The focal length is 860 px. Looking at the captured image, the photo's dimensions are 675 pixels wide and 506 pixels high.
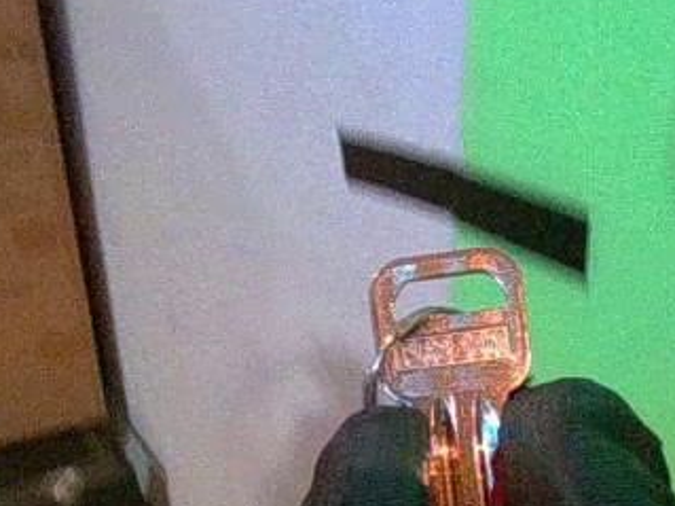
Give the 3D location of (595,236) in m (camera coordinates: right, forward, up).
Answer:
(0.057, 0.186, 0.004)

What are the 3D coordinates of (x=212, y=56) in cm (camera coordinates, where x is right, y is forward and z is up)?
(-5.1, 36.8, 8.1)

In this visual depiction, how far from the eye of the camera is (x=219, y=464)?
495mm

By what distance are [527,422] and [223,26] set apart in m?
0.292

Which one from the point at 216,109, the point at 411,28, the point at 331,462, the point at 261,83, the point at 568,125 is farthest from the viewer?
the point at 216,109

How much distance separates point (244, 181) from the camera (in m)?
0.363

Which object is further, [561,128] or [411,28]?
[411,28]

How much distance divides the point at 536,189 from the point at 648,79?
43 mm

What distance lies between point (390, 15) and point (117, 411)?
0.473 metres

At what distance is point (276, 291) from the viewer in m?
0.358

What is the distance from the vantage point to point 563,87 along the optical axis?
188 millimetres

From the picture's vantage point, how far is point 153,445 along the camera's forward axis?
613mm

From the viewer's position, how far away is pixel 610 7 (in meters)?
0.171

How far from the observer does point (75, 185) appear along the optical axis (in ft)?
2.014

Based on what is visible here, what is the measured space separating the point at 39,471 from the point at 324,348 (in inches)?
13.53

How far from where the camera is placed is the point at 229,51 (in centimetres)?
35.2

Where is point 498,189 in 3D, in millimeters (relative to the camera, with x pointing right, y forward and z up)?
(40, 215, 16)

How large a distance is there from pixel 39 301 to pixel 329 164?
35.4 cm

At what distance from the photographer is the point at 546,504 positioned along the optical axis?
7.2 centimetres

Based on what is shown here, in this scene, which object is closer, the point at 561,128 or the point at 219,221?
the point at 561,128

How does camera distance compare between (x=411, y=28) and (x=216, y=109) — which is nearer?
(x=411, y=28)

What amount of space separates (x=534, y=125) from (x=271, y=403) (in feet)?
0.754

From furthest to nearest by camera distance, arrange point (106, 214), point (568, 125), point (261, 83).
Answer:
point (106, 214) > point (261, 83) > point (568, 125)
